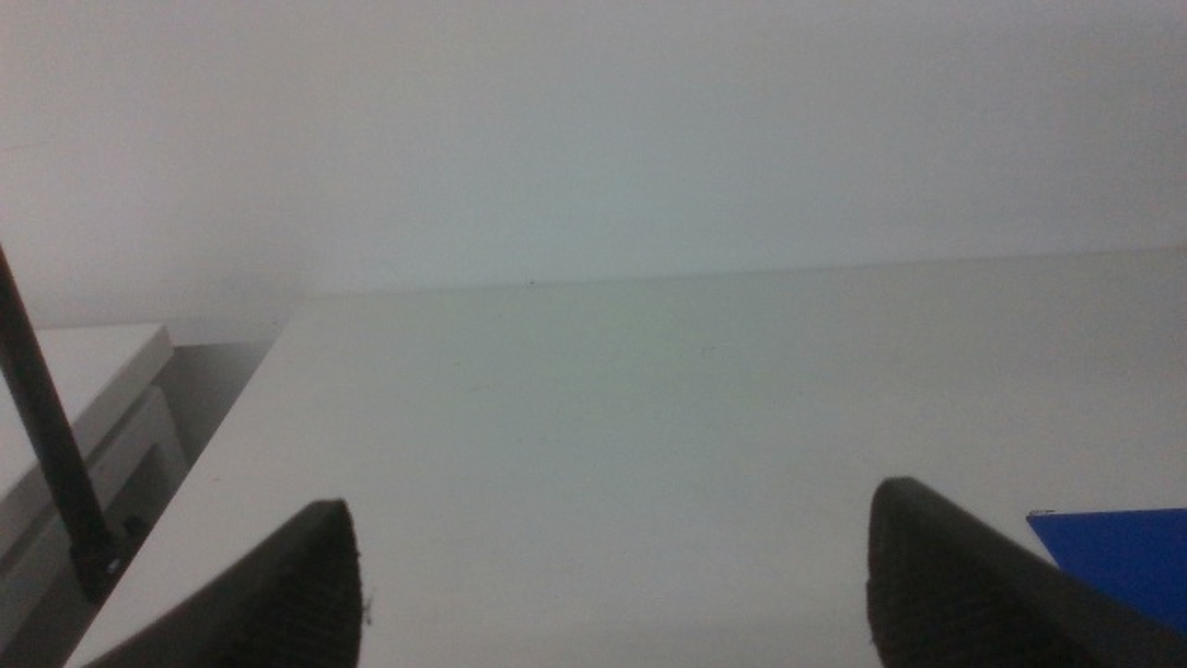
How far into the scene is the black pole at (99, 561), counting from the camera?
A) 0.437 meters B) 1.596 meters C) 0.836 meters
A
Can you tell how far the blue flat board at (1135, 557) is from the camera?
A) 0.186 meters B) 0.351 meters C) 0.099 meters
B
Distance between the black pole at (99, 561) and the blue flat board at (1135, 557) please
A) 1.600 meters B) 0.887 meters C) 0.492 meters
C
